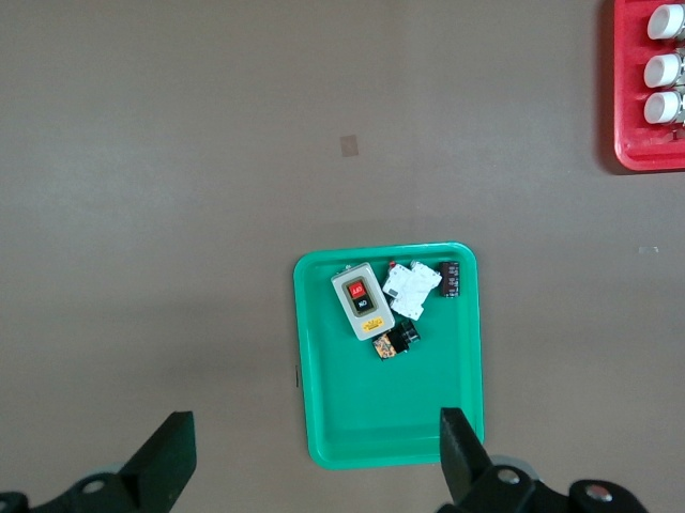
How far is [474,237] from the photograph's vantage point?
61.6cm

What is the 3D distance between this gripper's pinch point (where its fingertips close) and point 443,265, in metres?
0.464

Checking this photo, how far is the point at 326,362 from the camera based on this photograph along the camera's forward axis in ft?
2.074

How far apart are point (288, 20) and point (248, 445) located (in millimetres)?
638

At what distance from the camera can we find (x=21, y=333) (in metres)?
0.629

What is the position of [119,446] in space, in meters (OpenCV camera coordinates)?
(-0.357, 0.292, 0.648)

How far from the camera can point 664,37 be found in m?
0.570

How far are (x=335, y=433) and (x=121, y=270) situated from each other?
0.410m

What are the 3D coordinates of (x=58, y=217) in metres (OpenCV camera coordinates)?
(-0.428, -0.065, 0.611)

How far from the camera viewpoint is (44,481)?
65.4 cm

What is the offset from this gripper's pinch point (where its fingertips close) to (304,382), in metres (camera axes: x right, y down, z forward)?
(-0.051, 0.117, 0.448)

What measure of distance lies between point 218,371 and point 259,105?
1.322ft

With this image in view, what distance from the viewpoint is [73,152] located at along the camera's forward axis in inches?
23.67

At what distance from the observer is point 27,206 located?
609 mm

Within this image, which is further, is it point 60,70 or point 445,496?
point 445,496

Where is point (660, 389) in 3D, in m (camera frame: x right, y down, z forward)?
(0.491, 0.201, 0.641)

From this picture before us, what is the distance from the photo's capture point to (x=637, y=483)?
656mm

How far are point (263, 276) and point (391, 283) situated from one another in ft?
0.623

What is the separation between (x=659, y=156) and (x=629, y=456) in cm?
46.7

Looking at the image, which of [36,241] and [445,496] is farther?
[445,496]

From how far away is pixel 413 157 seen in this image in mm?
603

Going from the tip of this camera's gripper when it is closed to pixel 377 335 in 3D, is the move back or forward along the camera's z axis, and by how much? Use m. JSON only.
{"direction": "forward", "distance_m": 0.449}

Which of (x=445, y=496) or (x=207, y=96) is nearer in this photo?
(x=207, y=96)

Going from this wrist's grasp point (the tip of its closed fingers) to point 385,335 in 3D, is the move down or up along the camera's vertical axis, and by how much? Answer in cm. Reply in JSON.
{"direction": "down", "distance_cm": 4.5}

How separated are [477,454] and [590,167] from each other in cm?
61.7
